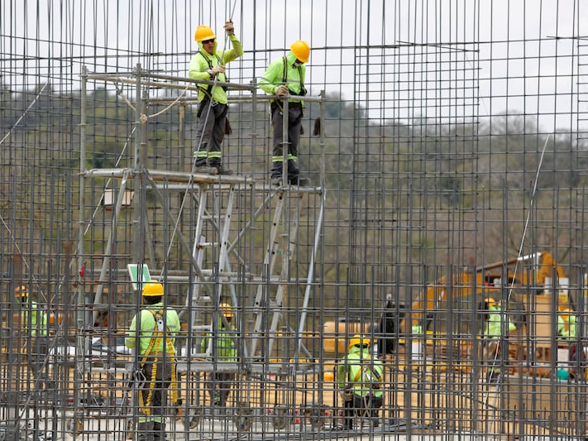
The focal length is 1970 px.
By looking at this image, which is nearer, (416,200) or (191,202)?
(191,202)

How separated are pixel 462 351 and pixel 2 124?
7.14 meters

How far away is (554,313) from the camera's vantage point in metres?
13.9

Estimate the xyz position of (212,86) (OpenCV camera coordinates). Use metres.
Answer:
(-0.89, -1.46, 21.55)

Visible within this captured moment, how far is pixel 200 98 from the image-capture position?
2175 cm

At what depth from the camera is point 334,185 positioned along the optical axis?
46625 millimetres

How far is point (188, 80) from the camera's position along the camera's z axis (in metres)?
20.1

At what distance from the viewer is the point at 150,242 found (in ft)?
65.4

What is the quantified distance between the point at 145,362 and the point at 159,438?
2203 millimetres

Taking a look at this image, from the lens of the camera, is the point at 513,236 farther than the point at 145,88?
Yes

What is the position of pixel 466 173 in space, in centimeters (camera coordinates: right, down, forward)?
(232, -63, 2645)

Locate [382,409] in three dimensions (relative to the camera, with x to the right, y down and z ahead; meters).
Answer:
(0.76, 1.63, 16.98)

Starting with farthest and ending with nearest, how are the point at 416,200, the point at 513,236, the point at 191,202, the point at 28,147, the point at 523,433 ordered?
1. the point at 513,236
2. the point at 416,200
3. the point at 28,147
4. the point at 191,202
5. the point at 523,433

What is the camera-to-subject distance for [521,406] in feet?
45.7

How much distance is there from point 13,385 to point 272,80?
5768 mm

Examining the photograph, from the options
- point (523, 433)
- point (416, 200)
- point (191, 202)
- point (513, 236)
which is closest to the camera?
point (523, 433)

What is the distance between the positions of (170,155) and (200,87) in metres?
4.52

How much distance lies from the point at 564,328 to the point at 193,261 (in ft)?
56.3

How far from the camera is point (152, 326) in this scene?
18375mm

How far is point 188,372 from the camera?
15.3 metres

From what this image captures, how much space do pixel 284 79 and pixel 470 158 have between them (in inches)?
175

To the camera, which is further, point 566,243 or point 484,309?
point 566,243

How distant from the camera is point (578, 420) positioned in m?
16.1
